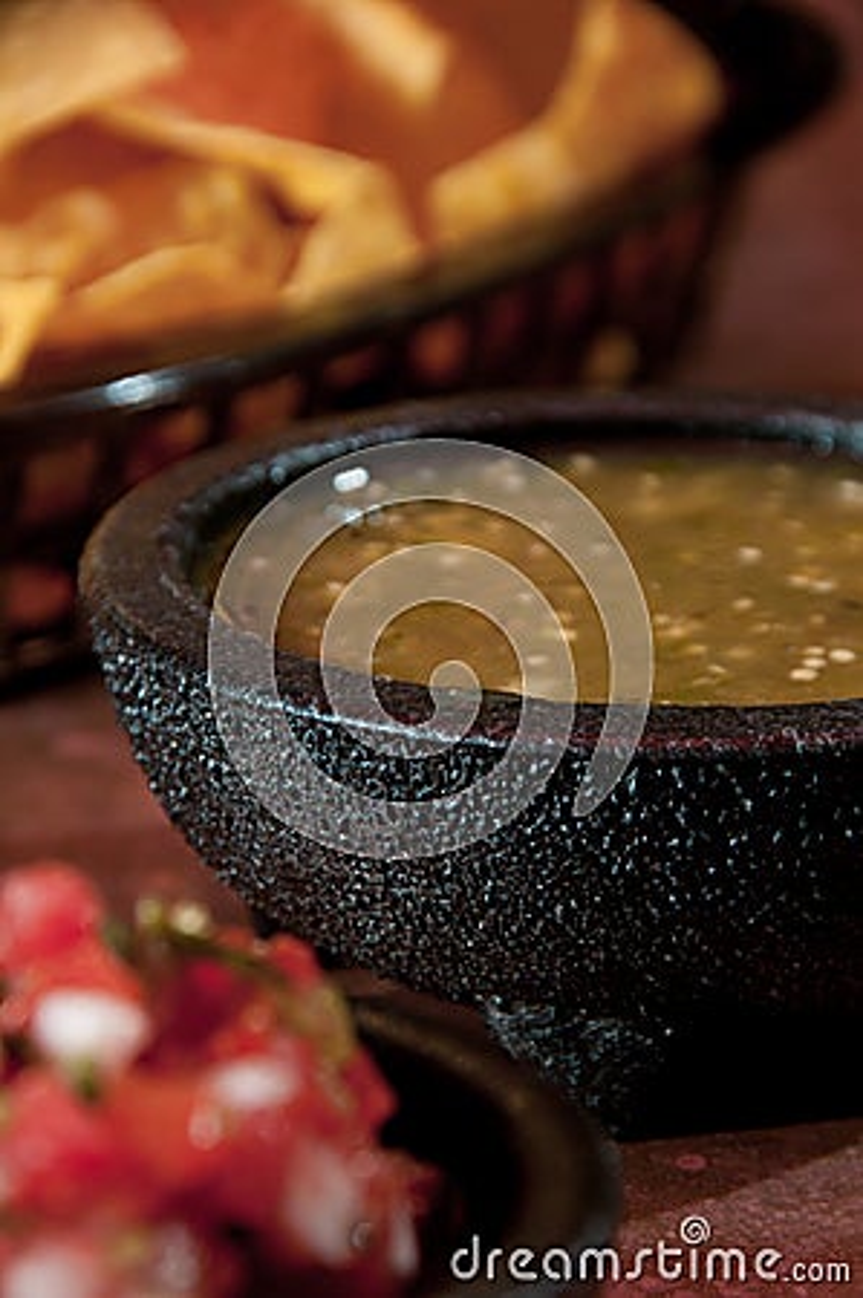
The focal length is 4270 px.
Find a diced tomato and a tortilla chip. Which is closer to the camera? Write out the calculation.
Diced tomato: at (165, 1129), depth ~ 42.1 cm
Tortilla chip: at (307, 191), depth ~ 77.4 cm
Comparison: 42.1 < 77.4
Closer to the camera: diced tomato
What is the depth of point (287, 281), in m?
0.77
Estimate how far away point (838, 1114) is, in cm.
56.8
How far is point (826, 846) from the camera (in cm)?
53.0
